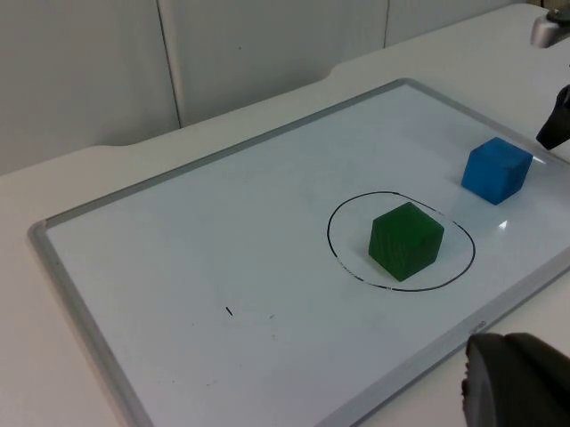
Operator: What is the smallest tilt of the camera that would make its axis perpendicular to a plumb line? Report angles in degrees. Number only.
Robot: 40
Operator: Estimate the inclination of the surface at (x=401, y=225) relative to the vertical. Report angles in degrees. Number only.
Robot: 89
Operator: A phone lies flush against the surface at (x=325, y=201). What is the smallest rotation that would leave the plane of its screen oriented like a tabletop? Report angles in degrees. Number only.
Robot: 1
